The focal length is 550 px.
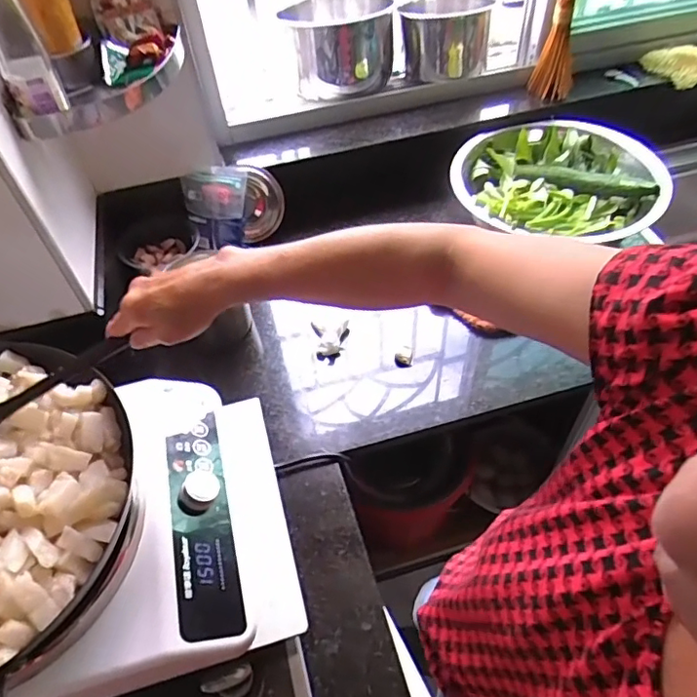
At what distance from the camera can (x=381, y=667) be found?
0.57m

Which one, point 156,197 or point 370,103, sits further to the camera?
point 370,103

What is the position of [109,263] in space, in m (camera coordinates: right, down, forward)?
(-0.383, -0.136, 0.891)

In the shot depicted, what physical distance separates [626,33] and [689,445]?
1266 millimetres

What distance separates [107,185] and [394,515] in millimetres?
845

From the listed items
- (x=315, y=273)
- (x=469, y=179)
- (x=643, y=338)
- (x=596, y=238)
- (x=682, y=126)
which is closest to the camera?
(x=643, y=338)

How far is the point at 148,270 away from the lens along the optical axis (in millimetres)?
922

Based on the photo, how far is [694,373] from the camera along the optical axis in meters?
0.27

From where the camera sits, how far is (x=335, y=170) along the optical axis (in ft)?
3.60

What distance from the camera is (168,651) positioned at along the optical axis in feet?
1.54

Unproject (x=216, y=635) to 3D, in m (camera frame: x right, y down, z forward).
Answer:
(-0.119, 0.258, 0.494)

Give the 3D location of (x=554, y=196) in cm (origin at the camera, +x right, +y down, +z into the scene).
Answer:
(35.0, -25.8, 94.3)

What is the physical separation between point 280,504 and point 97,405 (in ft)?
0.78

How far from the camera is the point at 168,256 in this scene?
96.6 centimetres

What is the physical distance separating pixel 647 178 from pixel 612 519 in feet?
2.75

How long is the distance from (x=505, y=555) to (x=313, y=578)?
1.005ft

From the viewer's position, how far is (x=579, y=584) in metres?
0.30

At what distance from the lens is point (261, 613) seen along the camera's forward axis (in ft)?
1.92

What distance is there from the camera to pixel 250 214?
3.301 feet

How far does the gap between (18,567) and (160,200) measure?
0.66 m

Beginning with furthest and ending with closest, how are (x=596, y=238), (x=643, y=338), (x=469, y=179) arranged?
(x=469, y=179)
(x=596, y=238)
(x=643, y=338)

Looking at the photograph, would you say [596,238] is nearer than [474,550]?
No

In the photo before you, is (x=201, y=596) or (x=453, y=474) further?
(x=453, y=474)
